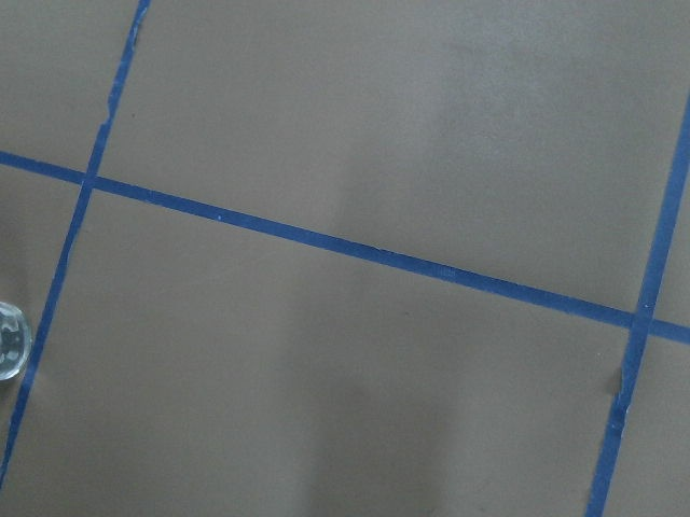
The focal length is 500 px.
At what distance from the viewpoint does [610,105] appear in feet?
1.058

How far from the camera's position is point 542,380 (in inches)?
12.39

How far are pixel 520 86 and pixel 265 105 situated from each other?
0.178 meters

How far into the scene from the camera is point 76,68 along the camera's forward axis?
0.399 meters

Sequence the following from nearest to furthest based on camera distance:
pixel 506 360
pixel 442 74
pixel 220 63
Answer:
1. pixel 506 360
2. pixel 442 74
3. pixel 220 63

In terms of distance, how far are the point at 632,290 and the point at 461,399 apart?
0.126 metres

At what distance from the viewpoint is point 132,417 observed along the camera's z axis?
0.362 m

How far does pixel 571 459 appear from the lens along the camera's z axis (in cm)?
30.8

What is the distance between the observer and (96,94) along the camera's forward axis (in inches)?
15.46

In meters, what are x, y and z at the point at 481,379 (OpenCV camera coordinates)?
(0.087, 0.079, 0.322)

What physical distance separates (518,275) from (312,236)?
0.461 ft

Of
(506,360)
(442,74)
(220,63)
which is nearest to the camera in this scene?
(506,360)

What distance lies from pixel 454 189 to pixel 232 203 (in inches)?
6.24

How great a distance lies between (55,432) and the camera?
372mm

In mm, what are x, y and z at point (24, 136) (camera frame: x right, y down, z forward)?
(-260, -98, 402)

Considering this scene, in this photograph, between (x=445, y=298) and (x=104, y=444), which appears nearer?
(x=445, y=298)

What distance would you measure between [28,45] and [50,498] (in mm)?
359

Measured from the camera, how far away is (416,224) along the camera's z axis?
338 millimetres

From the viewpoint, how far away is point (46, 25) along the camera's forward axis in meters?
0.408

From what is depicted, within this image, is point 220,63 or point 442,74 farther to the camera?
point 220,63

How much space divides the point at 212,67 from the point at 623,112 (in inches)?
11.39

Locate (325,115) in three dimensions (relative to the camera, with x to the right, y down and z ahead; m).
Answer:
(-0.015, -0.101, 0.357)

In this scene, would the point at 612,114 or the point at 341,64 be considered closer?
the point at 612,114
